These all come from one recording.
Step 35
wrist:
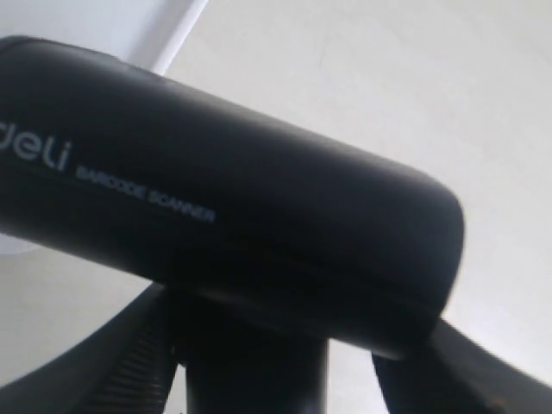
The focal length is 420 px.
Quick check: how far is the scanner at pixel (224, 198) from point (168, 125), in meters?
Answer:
0.016m.
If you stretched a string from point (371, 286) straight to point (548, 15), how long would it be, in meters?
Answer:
0.363m.
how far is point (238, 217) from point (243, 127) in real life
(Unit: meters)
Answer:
0.018m.
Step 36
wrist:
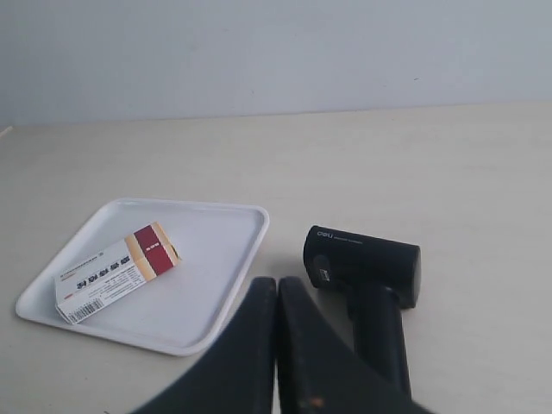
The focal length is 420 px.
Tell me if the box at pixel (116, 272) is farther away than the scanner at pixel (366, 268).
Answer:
Yes.
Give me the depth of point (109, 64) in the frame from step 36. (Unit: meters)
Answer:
0.738m.
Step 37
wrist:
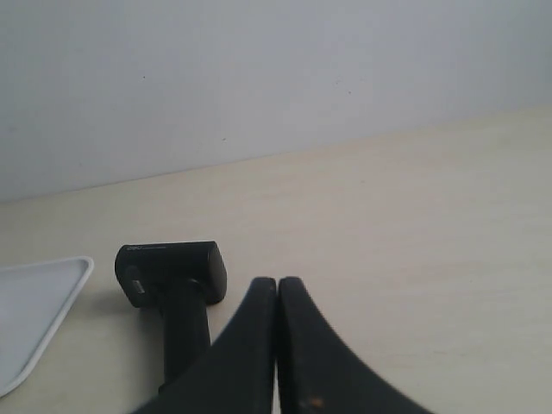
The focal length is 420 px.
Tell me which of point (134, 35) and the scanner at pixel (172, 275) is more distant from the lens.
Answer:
Point (134, 35).
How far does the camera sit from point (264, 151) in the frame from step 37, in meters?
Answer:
0.699m.
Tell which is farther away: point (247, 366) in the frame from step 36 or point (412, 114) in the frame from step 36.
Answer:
Point (412, 114) in the frame from step 36.
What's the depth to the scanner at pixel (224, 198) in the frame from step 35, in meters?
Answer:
0.073m.
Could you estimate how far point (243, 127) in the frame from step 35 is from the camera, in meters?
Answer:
0.079m.
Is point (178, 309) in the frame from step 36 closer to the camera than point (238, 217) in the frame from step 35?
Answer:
No.
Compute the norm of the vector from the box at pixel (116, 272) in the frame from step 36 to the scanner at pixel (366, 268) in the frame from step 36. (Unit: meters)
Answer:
0.264m.
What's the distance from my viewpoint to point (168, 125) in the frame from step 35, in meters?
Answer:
0.074m.
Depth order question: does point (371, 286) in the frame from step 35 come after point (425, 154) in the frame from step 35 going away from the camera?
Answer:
No.
